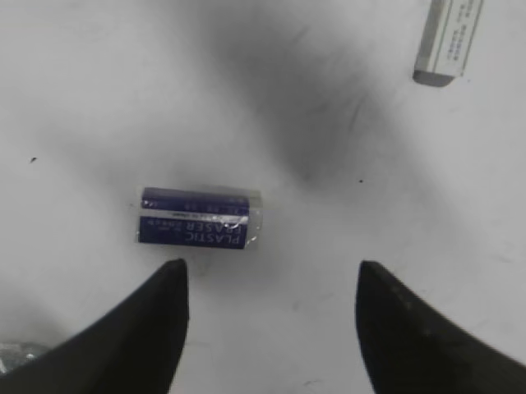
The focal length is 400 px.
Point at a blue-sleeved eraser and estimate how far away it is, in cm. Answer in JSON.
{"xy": [196, 218], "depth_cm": 16.2}
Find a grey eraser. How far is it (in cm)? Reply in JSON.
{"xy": [448, 41], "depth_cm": 15.6}
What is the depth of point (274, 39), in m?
0.154
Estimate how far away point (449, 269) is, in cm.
20.2
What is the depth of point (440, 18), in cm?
15.3
